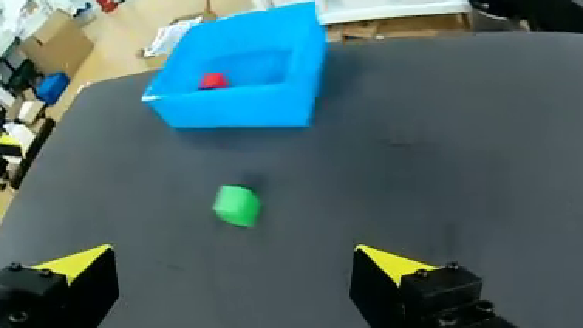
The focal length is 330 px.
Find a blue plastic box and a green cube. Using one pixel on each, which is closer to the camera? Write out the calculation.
Blue plastic box: pixel (268, 53), depth ~ 50.0 cm
Green cube: pixel (237, 205), depth ~ 31.9 cm
Compare the depths: 31.9 < 50.0
Closer to the camera: green cube
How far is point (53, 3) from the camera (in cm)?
387.5
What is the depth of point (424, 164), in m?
0.283
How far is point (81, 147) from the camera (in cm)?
58.7
